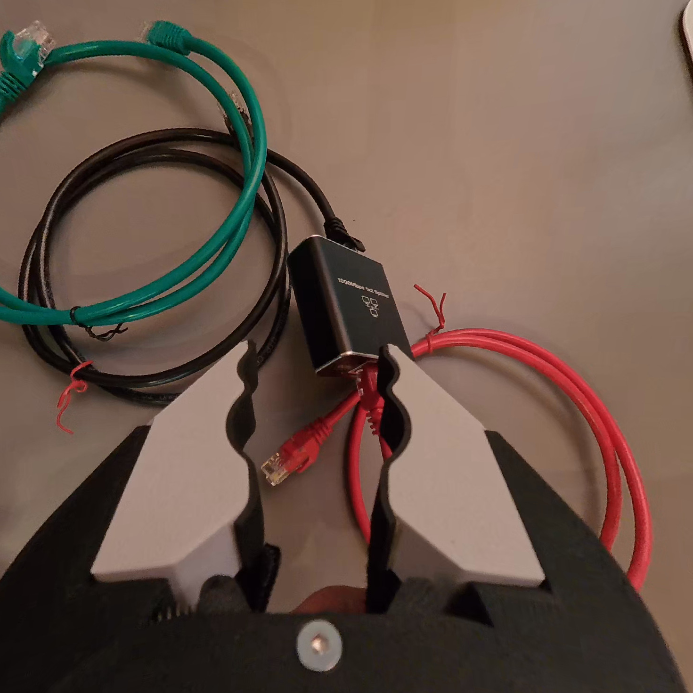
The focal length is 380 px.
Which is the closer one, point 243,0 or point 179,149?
point 179,149

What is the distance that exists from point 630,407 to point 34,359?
0.322 metres

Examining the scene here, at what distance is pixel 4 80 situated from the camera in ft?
0.632

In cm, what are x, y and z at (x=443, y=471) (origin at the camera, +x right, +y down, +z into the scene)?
(2.0, 2.7, 8.0)

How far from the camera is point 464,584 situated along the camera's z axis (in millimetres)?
60

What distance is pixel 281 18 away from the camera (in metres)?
0.247

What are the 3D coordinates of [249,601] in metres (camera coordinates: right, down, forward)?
(-0.047, 0.123, 0.166)

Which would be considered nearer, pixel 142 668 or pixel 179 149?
pixel 142 668

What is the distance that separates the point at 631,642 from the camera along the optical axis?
0.053 m

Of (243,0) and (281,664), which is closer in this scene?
(281,664)

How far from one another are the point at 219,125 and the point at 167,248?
79mm

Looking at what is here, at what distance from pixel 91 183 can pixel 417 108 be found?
0.191 meters

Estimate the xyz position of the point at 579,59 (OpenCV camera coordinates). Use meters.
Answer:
(0.147, -0.180, 0.278)

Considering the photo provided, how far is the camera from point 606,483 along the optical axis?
0.705 feet

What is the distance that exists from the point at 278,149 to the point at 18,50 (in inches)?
5.18

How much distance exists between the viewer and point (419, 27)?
0.861 feet

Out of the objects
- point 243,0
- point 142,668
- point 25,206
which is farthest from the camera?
point 243,0

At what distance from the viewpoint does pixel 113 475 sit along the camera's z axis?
0.073 m

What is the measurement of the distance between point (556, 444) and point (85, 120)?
313 millimetres

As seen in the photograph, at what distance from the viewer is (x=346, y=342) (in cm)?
14.7

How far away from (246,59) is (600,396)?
0.282m

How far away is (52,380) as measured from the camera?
17.6 cm

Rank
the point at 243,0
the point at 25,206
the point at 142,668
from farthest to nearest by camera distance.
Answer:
the point at 243,0
the point at 25,206
the point at 142,668
